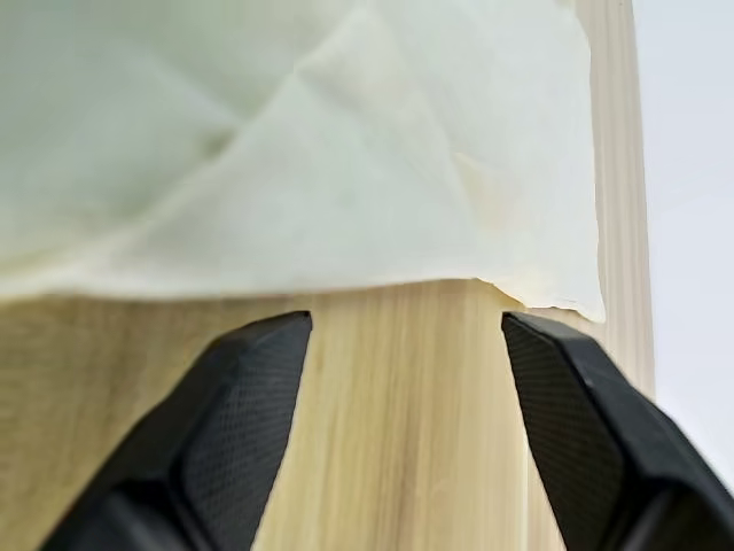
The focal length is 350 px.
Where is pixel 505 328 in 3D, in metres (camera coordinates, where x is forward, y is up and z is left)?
(0.097, -0.009, -0.036)

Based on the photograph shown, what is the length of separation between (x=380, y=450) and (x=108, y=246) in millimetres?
118

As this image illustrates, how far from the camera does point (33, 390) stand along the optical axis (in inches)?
3.34

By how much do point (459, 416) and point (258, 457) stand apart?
0.128 metres

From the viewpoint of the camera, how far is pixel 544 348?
73 mm

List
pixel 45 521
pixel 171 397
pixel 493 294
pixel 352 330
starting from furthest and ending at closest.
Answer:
1. pixel 493 294
2. pixel 352 330
3. pixel 45 521
4. pixel 171 397

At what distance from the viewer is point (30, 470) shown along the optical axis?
83 millimetres

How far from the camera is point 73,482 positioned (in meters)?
0.087

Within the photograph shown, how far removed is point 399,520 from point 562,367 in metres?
0.116

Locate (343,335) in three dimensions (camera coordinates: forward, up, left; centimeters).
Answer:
(13.2, -1.5, 1.2)

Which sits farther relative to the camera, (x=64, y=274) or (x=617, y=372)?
(x=64, y=274)

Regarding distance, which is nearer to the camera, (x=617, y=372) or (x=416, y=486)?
(x=617, y=372)

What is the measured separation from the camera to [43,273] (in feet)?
0.298

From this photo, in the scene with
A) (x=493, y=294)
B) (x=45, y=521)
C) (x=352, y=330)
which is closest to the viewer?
(x=45, y=521)

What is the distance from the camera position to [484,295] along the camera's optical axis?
0.190 meters

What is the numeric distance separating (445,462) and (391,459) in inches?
1.40

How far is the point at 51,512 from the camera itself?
0.278ft

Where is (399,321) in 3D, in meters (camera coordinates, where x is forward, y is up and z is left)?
(0.151, -0.012, -0.011)

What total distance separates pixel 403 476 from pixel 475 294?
3.74 inches

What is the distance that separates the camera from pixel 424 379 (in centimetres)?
16.2

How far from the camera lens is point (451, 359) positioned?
17.4 cm
